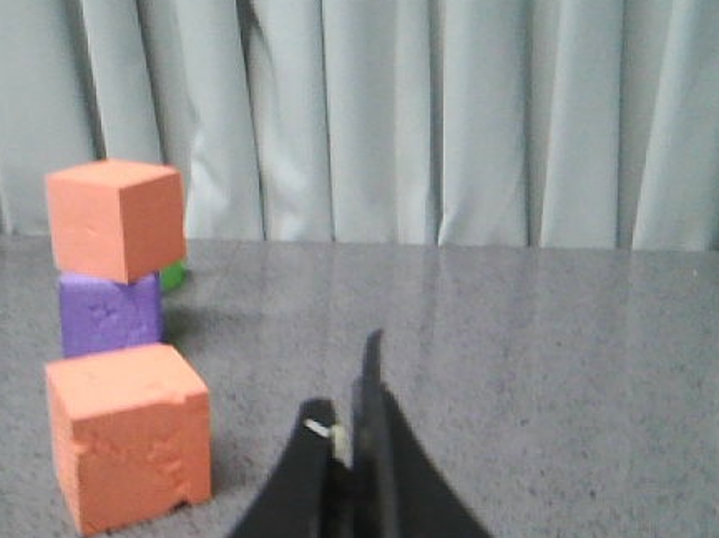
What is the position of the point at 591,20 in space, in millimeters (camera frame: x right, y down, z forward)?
(208, -222, 734)

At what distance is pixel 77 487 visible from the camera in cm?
36.4

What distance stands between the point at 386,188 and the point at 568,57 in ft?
0.681

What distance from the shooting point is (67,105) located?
2.509ft

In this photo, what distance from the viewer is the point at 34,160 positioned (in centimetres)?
77.9

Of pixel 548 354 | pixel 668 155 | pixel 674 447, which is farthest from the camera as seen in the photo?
pixel 668 155

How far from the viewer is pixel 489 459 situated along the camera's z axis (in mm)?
444

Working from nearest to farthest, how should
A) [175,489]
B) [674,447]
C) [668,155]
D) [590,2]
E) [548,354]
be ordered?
[175,489], [674,447], [548,354], [590,2], [668,155]

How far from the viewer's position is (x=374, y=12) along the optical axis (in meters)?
0.738

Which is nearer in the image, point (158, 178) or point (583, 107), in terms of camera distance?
point (158, 178)

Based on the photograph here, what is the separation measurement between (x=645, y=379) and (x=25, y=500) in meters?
0.376

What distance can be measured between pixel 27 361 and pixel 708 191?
0.624m

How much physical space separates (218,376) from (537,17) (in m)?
0.449

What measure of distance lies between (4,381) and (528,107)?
51.5 centimetres

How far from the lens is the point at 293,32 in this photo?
743mm

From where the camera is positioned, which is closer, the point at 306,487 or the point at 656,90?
the point at 306,487

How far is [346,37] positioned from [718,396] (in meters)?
0.432

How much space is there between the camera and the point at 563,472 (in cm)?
43.3

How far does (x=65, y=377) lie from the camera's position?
0.386 metres

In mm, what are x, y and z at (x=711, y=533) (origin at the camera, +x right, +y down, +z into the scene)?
(161, 121, 389)

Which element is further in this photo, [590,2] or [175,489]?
[590,2]

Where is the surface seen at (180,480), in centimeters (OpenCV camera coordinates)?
(-8.5, 9.9, 38.9)

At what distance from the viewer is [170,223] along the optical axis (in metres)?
0.536
